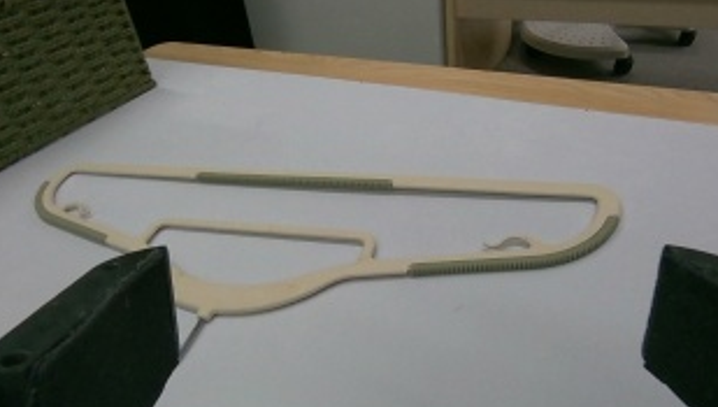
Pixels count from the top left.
Can you tell me whether pixel (359,124) or pixel (544,17) is closer to the camera?
a) pixel (359,124)
b) pixel (544,17)

a)

Distance to pixel (307,73) exceeds distance to pixel (647,298) by how much?
a) 14.9 centimeters
b) 22.3 centimeters
c) 9.9 centimeters
d) 33.6 centimeters

d)

I'd like the distance from the camera to pixel (598,238).
a) 26.5 centimeters
b) 16.8 centimeters

a)

Measure the straight-line distance from pixel (307,73) to pixel (598,238).
a) 19.4 centimeters
b) 38.9 centimeters
c) 156.8 centimeters
d) 78.1 centimeters

b)

Guess how far pixel (523,224) is from the lens.
a) 52.8 centimeters
b) 15.6 centimeters
c) 28.7 centimeters
d) 96.9 centimeters

c)

